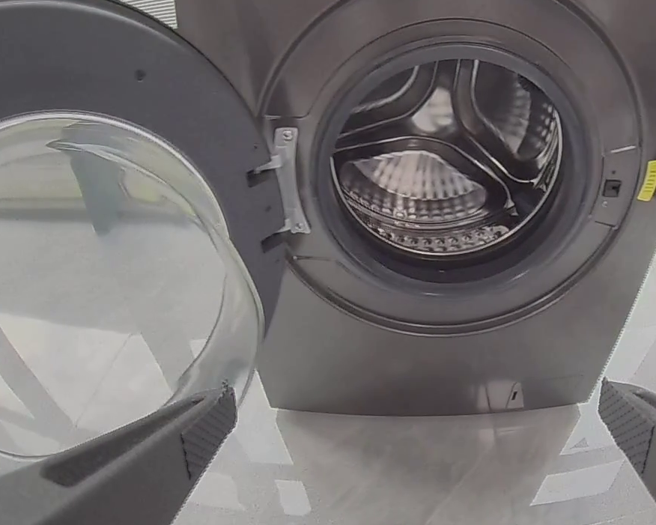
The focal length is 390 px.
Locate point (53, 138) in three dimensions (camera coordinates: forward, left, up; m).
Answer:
(0.236, 0.191, 0.075)

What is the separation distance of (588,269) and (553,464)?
37.0cm

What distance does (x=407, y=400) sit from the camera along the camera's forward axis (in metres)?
0.656

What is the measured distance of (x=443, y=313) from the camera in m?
0.528

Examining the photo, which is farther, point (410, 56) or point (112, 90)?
point (410, 56)

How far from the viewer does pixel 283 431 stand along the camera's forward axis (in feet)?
2.327

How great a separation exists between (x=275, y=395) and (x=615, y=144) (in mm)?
658

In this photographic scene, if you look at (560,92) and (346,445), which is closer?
(560,92)

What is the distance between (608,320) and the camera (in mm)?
495

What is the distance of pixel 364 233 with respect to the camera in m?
0.538

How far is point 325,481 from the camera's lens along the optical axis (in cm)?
62.6

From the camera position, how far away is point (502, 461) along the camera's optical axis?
0.598 m

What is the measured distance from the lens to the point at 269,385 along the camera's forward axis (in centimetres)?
68.4

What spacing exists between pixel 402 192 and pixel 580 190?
39.1 centimetres

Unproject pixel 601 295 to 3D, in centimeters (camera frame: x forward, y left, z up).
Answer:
(46.7, -38.0, -6.0)

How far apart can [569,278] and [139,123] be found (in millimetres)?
519

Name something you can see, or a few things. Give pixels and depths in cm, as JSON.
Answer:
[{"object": "drum", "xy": [445, 145], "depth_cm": 66.7}]

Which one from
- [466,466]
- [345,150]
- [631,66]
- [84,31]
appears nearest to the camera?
[84,31]
